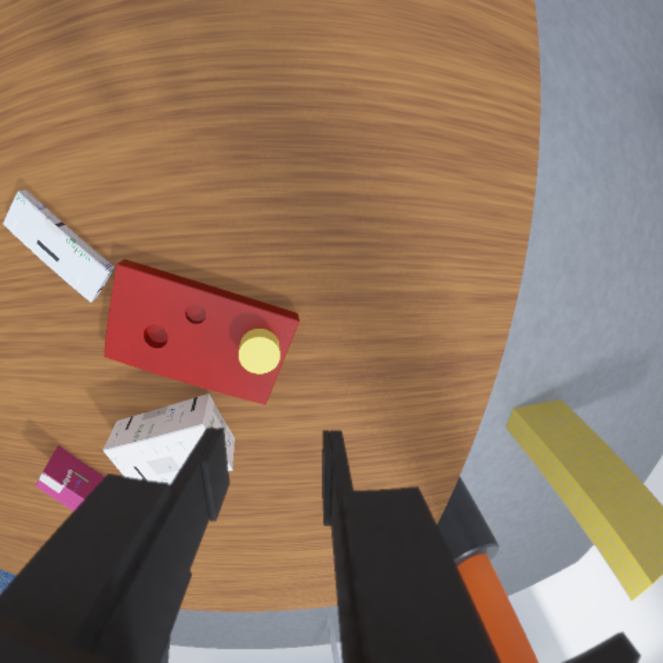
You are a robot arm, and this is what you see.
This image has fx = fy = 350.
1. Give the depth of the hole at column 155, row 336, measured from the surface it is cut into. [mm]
7
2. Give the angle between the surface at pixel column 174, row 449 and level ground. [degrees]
0
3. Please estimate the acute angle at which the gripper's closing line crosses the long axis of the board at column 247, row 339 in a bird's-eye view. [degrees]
21
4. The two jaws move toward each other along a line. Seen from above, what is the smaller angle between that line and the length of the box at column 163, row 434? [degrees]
17
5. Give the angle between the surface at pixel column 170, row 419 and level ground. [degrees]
90
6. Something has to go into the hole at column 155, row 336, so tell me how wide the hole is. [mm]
15
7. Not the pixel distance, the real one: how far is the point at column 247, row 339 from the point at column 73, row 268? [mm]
110
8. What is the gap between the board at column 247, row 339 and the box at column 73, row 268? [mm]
4
